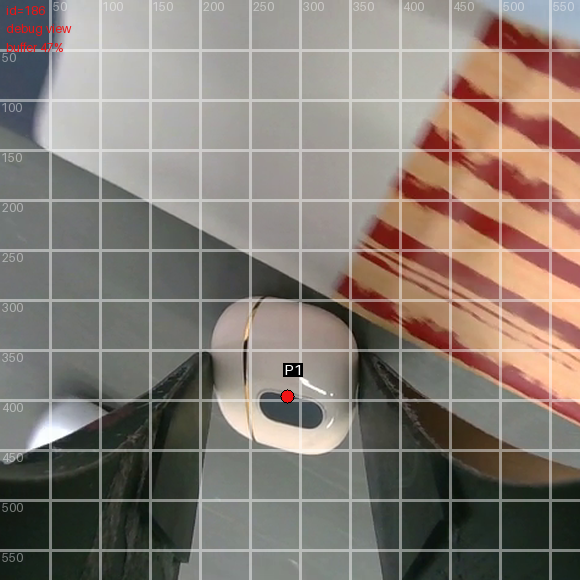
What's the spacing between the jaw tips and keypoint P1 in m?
0.013 metres
